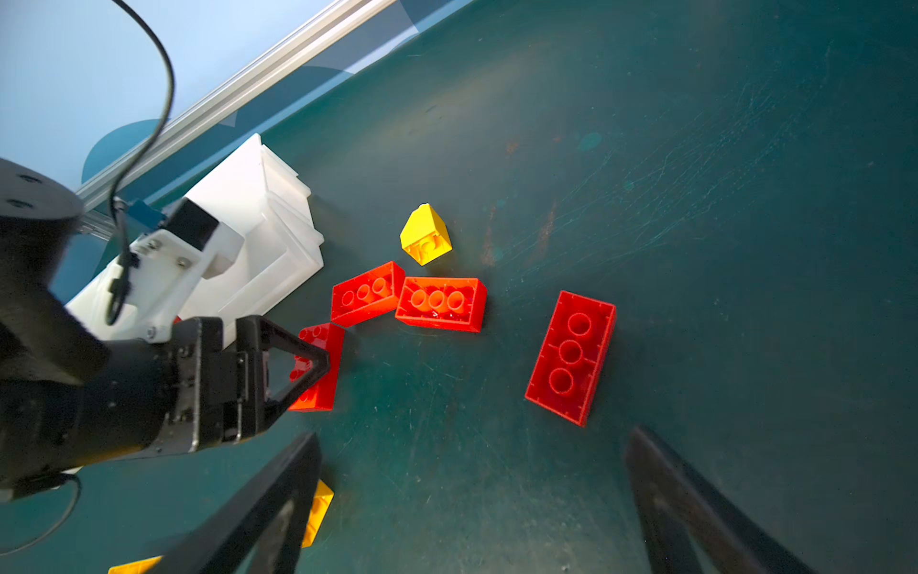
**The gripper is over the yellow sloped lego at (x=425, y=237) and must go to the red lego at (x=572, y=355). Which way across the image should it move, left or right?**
right

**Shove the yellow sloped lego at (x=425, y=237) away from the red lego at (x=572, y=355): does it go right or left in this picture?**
left

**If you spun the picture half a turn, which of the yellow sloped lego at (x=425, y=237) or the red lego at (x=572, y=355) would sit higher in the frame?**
the red lego

